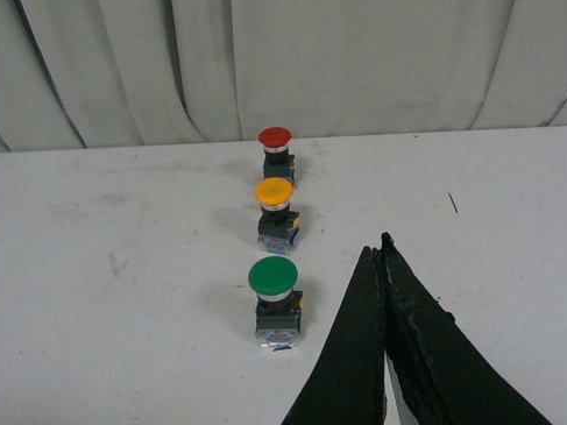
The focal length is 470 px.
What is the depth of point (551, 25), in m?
0.562
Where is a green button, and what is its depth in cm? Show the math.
Location: (273, 276)
Edge pixels: (248, 275), (297, 275)
Size in the image = 297 - 248 = 49 px
True size ~ 3.7 cm
Depth = focal length * true size / size in the image = 470 * 3.7 / 49 = 35.5 cm
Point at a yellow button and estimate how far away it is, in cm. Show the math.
Location: (273, 191)
Edge pixels: (255, 191), (292, 191)
Size in the image = 292 - 255 = 37 px
True size ~ 3.6 cm
Depth = focal length * true size / size in the image = 470 * 3.6 / 37 = 45.7 cm
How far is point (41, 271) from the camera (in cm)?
47.0
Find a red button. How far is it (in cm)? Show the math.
Location: (276, 136)
Edge pixels: (259, 137), (290, 137)
Size in the image = 290 - 259 = 31 px
True size ~ 3.6 cm
Depth = focal length * true size / size in the image = 470 * 3.6 / 31 = 54.6 cm
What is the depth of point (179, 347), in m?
0.390
